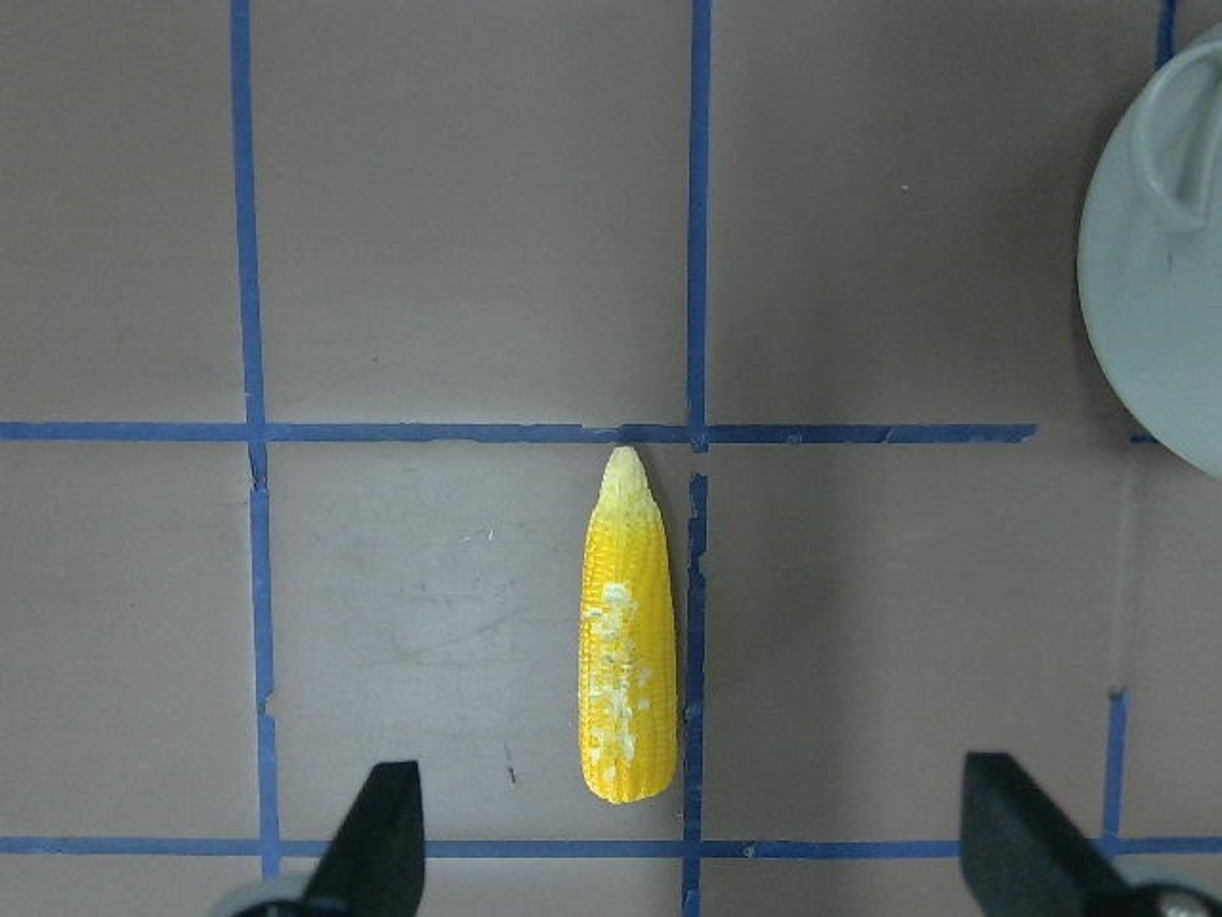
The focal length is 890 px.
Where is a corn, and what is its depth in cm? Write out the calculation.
Pixel: (625, 648)
Edge pixels: (628, 447), (628, 801)
Size in the image = 801 − 447 = 354 px
True size ≈ 18.2 cm
Depth = focal length × true size / size in the image = 890 × 18.2 / 354 = 45.8 cm
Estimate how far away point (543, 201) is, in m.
0.467
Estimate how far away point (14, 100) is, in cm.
45.9
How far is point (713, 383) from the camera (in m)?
0.479
